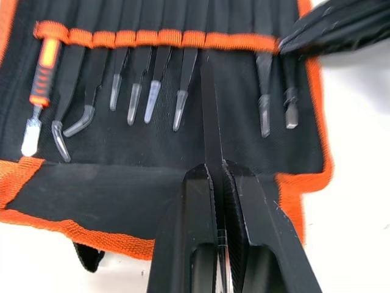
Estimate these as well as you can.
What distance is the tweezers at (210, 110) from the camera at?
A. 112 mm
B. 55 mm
A
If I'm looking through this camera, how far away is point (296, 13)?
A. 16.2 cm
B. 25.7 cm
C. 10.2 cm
A
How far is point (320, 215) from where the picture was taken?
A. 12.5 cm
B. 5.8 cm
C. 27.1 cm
A
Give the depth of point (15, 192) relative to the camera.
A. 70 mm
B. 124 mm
B
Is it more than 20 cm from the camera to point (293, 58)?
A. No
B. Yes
A
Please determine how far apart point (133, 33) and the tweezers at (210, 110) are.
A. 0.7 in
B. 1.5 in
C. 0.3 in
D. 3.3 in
D
